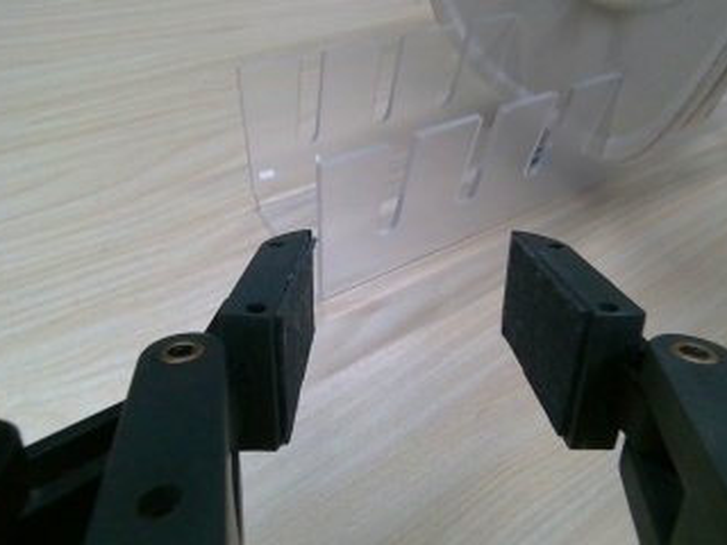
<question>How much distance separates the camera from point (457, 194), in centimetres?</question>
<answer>~19.4 centimetres</answer>
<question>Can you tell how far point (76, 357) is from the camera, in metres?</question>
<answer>~0.175 metres</answer>
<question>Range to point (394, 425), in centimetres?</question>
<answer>~16.7 centimetres</answer>
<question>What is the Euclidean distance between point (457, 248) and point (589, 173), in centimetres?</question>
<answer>~8.7 centimetres</answer>
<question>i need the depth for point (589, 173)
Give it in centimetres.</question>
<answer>~24.8 centimetres</answer>
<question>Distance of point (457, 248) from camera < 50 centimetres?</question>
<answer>Yes</answer>
